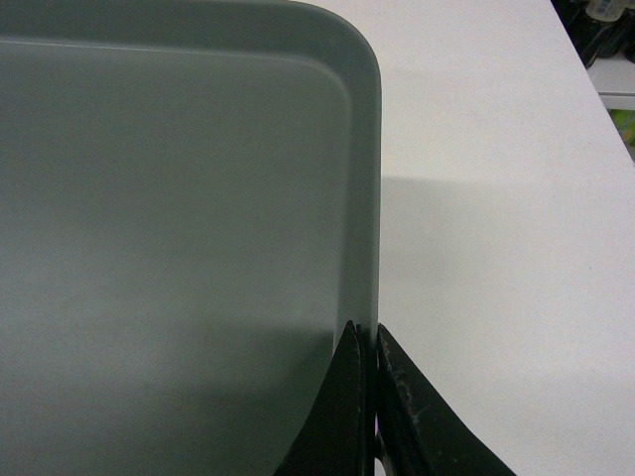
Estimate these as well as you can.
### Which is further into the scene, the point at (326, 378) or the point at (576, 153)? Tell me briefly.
The point at (576, 153).

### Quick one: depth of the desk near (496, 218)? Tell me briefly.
Estimated at 9.3 inches.

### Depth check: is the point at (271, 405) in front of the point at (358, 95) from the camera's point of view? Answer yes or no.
Yes.

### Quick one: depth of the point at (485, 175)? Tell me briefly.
Depth: 10.0 inches.

